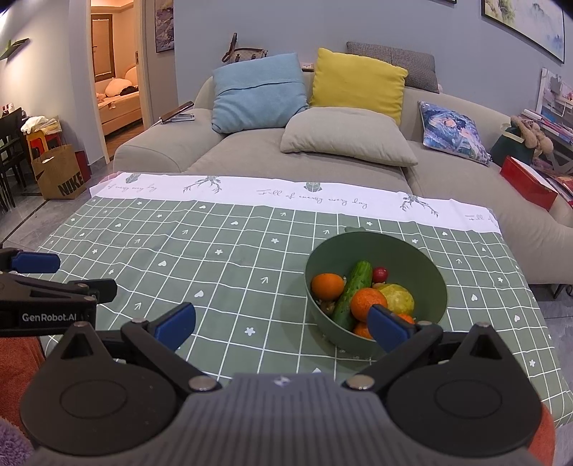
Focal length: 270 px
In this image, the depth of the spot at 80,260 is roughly 17.8 inches.
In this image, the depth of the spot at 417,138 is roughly 45.6 inches.
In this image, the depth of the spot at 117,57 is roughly 138.3 inches.
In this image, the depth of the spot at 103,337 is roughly 2.9 inches.
